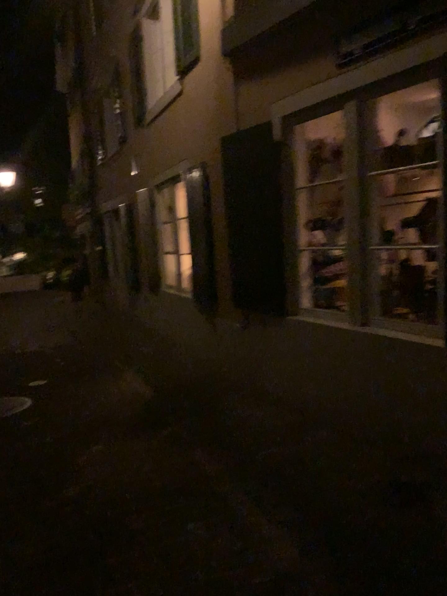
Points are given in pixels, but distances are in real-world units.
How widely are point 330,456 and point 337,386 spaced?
1.71 ft

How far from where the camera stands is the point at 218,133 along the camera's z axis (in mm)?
4582

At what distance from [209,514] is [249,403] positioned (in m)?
1.65

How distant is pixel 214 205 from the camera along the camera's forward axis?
4.77 metres

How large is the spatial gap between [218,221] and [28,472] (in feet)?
8.68

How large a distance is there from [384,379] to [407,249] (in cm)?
83

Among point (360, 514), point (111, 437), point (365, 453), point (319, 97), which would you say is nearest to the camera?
point (360, 514)

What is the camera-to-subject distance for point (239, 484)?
298 cm

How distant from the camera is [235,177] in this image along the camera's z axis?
14.0 ft

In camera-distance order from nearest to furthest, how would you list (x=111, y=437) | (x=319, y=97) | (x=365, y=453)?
(x=365, y=453), (x=319, y=97), (x=111, y=437)

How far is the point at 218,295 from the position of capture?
491 cm

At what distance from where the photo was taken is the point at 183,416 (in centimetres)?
418

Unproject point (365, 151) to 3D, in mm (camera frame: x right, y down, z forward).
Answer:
(930, -911, 3230)

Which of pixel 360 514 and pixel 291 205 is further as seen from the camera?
pixel 291 205

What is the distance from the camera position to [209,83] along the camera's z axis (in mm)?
4723

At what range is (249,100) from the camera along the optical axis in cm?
406

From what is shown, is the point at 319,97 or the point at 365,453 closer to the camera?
the point at 365,453

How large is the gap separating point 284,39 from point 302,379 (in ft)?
8.30

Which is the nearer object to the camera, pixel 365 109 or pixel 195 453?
pixel 365 109

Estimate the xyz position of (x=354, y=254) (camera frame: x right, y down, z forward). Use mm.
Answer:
(879, -252, 3324)

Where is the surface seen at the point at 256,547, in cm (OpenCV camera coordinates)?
(16, 123, 239)

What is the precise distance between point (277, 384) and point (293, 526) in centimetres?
165

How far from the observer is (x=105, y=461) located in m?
3.48
